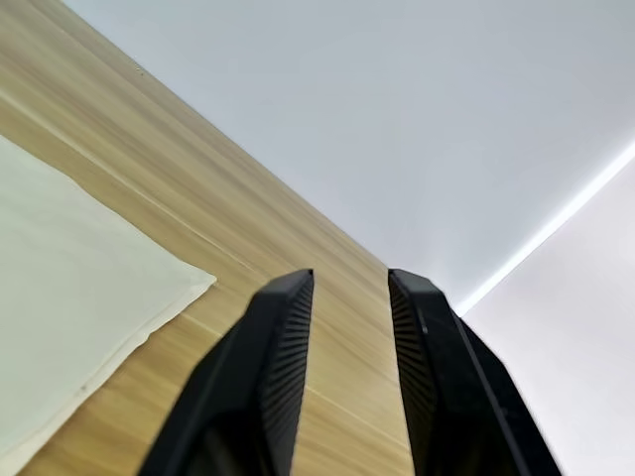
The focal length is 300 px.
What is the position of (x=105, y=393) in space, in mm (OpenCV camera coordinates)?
(-113, 72, 155)

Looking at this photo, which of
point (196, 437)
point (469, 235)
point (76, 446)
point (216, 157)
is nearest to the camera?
point (196, 437)

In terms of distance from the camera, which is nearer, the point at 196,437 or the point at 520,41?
the point at 196,437

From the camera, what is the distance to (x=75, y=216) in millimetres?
216

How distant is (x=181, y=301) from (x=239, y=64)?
1.533 ft

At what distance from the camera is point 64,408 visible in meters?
0.14

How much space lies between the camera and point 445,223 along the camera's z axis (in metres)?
0.69

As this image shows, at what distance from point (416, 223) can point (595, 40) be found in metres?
0.45

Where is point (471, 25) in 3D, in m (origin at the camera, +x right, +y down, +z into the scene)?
(0.251, -0.390, 0.510)

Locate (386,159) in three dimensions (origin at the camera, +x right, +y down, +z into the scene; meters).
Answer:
(0.126, -0.192, 0.607)

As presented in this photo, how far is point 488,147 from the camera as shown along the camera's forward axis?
611 mm

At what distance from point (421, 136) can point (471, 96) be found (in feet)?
0.36

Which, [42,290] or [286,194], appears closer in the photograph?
[42,290]

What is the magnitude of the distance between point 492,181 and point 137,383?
0.71 meters

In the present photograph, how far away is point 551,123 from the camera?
0.60 meters

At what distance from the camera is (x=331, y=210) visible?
25.71 inches

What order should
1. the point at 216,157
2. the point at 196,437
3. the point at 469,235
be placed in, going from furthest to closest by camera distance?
the point at 469,235
the point at 216,157
the point at 196,437

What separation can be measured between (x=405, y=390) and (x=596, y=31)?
0.78 metres

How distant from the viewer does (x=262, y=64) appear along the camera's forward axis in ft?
1.71

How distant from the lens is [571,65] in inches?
21.48

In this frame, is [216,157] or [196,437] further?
[216,157]

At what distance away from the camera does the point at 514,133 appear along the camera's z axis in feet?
1.98

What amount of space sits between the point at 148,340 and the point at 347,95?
1.709ft
